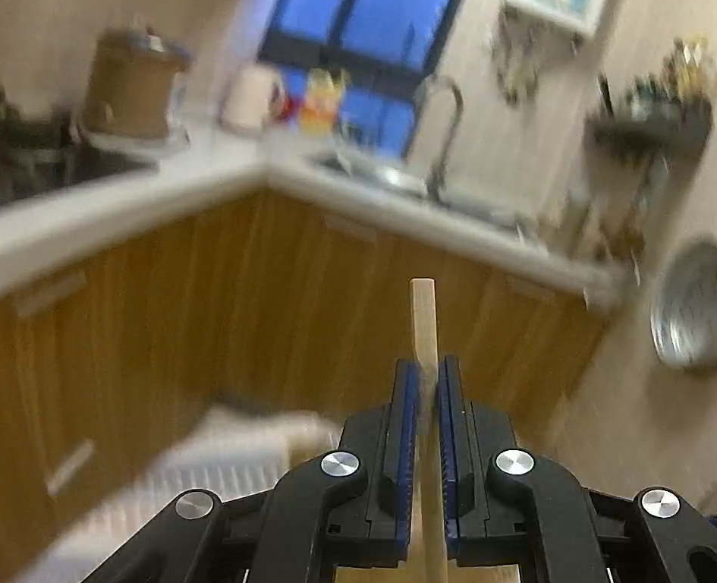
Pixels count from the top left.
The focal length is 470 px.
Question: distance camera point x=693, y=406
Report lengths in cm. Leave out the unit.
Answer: 69.1

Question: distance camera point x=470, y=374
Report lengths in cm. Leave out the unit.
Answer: 127.1

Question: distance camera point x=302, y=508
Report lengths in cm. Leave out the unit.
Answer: 7.3

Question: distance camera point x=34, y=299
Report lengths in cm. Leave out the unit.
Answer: 50.3

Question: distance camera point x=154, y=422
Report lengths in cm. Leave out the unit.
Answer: 99.0

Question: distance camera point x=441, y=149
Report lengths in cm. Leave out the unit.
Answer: 161.4

